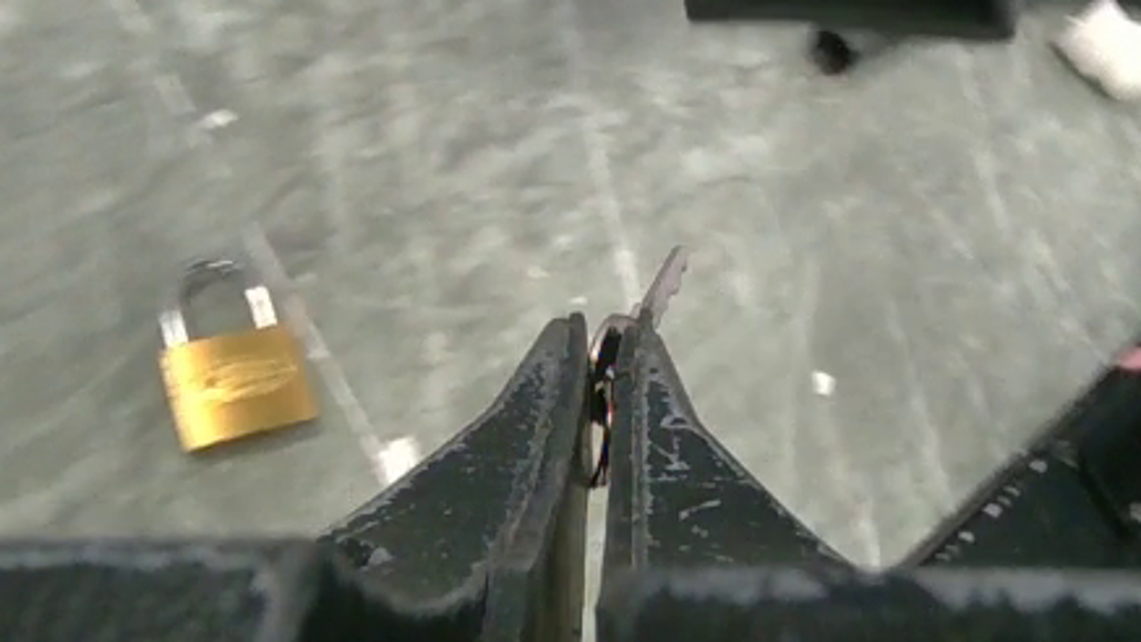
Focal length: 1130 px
For someone behind the camera facing the same way, is the brass padlock on their right-hand side?
Answer: no
If the robot turned its wrist camera as little as possible so that the brass padlock ended up dead centre, would it turn left or right?
Answer: left
